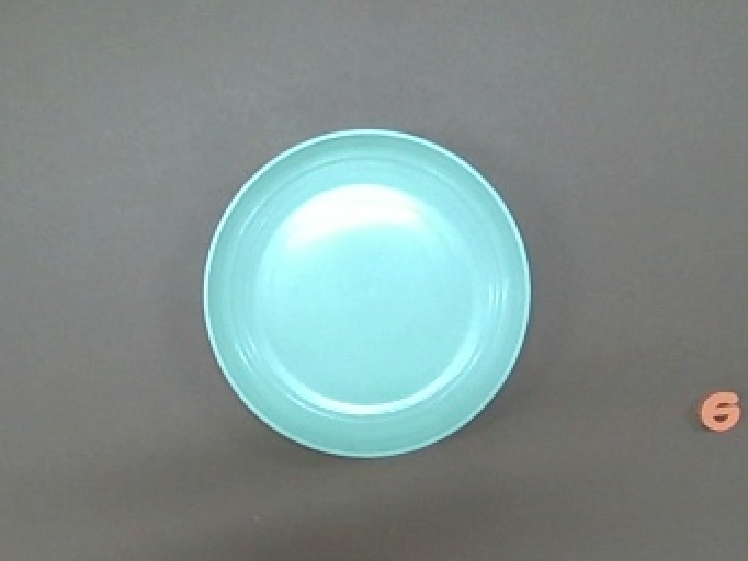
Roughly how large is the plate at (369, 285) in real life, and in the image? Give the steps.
Actual size ≈ 19.7 cm
Edge pixels: (367, 130), (367, 456)
Size in the image = 456 - 130 = 326 px
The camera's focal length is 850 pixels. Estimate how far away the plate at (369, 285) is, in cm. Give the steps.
Distance = focal length × actual size / size in the image = 850 × 19.7 / 326 = 51.4 cm
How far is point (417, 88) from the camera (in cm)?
51.7
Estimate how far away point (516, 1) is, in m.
0.510
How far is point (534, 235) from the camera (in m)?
0.531
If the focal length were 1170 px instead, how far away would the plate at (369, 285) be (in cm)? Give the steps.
Distance = focal length × actual size / size in the image = 1170 × 19.7 / 326 = 70.7 cm
